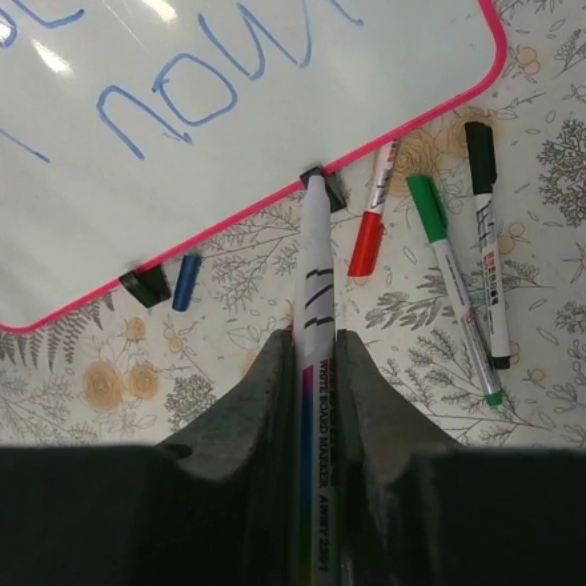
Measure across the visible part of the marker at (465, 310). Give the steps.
True span ≈ 13.9 cm
Edge pixels: (418, 175), (498, 404)
Span in the image = √((498 − 418)² + (404 − 175)²) = 243 px
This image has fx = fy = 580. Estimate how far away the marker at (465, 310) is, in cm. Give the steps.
Distance from the camera = focal length × true span ÷ span in the image = 580 × 13.9 ÷ 243 = 33.2 cm
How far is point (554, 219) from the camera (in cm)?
32.0
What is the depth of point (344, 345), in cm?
12.6
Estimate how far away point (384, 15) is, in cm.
28.2
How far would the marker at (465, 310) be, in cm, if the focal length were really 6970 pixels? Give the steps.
Distance from the camera = focal length × true span ÷ span in the image = 6970 × 13.9 ÷ 243 = 398.7 cm
